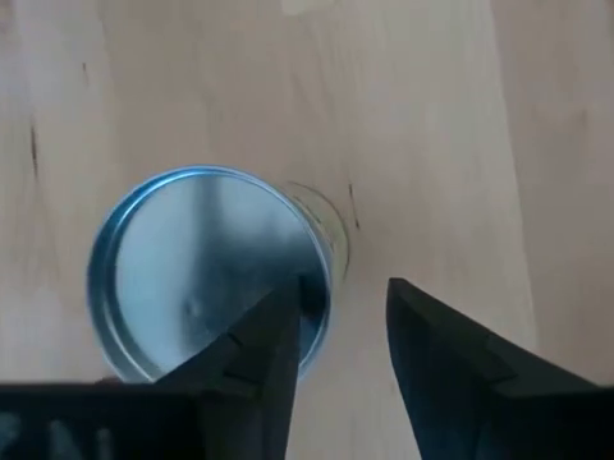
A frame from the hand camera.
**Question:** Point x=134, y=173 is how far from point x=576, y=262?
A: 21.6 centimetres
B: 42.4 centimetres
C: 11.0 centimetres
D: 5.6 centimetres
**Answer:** A

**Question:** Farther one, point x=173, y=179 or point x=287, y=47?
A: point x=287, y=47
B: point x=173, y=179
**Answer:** A

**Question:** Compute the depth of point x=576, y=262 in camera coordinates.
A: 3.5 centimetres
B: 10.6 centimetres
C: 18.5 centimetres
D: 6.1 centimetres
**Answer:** C

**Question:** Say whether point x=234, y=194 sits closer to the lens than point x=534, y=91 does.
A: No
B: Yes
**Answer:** B

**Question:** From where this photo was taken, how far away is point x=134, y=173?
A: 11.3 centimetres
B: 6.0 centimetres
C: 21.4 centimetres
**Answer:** C

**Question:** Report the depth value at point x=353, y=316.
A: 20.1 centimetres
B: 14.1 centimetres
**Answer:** A

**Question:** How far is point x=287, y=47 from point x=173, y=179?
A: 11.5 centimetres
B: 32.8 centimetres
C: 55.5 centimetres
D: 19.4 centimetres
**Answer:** A

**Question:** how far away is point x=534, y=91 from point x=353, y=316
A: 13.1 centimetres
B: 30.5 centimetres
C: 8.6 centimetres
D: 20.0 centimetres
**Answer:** A

